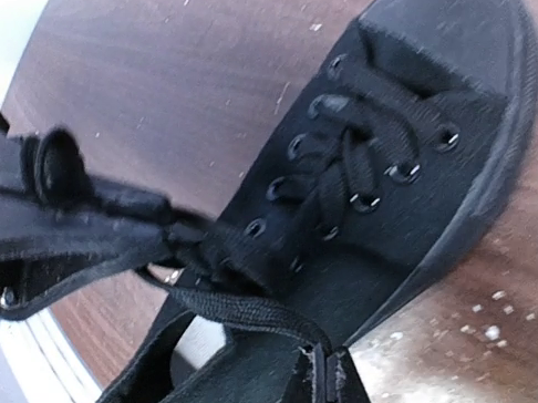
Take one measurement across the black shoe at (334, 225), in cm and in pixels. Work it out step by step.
True span ~ 7.7 cm
Endpoints: (252, 168), (424, 288)
Span in pixels = sqrt((424 - 252)**2 + (288 - 168)**2) = 210 px
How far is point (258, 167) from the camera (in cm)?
14.1
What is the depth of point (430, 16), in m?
0.119
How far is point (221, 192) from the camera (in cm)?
19.8
